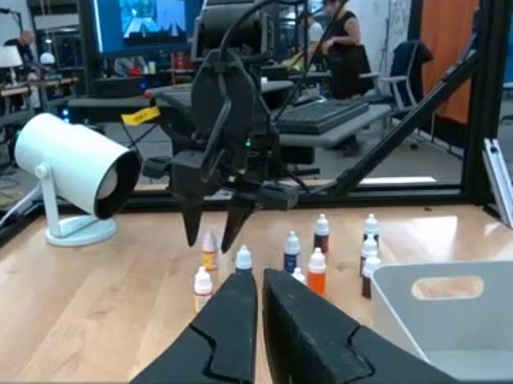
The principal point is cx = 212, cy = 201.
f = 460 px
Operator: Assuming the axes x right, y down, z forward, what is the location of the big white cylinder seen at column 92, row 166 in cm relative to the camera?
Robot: (-15.2, -4.4, 58.3)
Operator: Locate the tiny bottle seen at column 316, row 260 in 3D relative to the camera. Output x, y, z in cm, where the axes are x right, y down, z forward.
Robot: (11.1, 6.2, 48.7)
